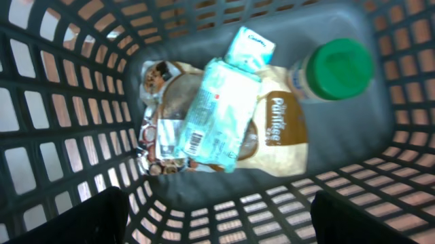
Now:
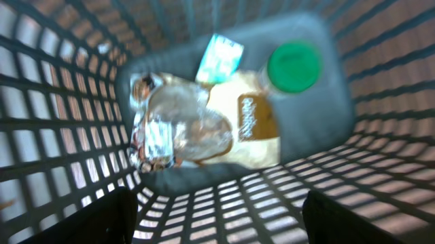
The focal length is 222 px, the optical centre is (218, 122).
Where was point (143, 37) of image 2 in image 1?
[161, 23]
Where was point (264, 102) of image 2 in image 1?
[295, 104]
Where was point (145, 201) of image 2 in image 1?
[158, 217]
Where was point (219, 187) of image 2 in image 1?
[240, 202]
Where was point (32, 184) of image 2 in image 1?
[26, 221]
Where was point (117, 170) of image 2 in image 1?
[127, 182]
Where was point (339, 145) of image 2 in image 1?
[373, 156]
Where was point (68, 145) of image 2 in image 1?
[72, 159]
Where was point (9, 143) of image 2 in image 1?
out of view
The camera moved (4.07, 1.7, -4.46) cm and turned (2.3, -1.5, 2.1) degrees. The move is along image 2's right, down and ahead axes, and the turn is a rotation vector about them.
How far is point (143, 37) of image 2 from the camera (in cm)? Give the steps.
Same point in image 1: (161, 23)
Lens distortion: small
With the camera's turn undone = (161, 23) rotated by (-2.3, 1.5, -2.1) degrees = (165, 36)
Parallax in x = 165 - 143 = 22 px
Pixels from centre = 165 - 218 = -53 px
Depth = (focal length * move right - pixels from centre * move ahead) / parallax = (222 * 4.07 - (-53) * (-4.46)) / 22 = (903.54 - 236.38) / 22 = 667.16 / 22 = 30.3 cm
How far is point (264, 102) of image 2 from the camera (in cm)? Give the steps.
Same point in image 1: (295, 104)
Lens distortion: small
With the camera's turn undone = (295, 104) rotated by (-2.3, 1.5, -2.1) degrees = (301, 110)
Parallax in x = 301 - 264 = 37 px
Pixels from centre = 301 - 218 = 83 px
Depth = (focal length * move right - pixels from centre * move ahead) / parallax = (222 * 4.07 - 83 * (-4.46)) / 37 = (903.54 - (-370.18)) / 37 = 1273.72 / 37 = 34.4 cm
